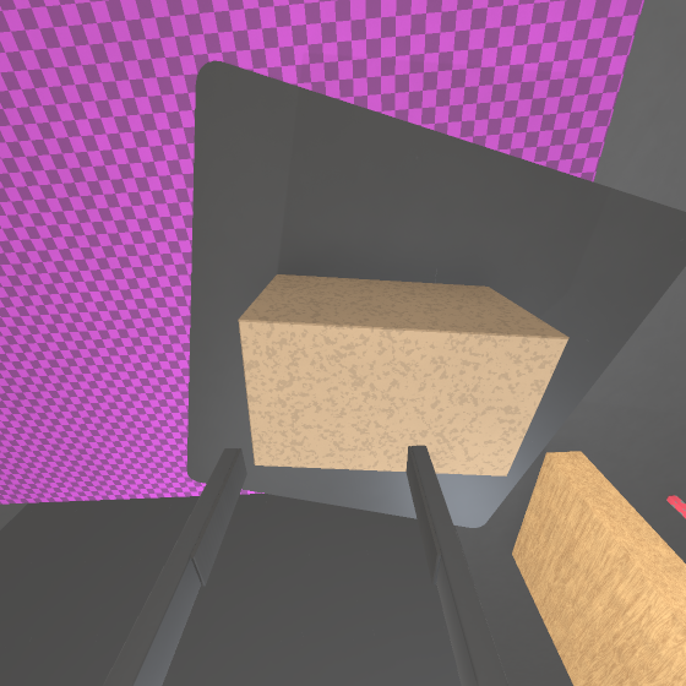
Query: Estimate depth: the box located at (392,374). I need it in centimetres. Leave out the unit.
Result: 17
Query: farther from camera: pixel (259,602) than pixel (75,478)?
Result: Yes
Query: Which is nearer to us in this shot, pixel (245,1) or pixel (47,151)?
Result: pixel (245,1)
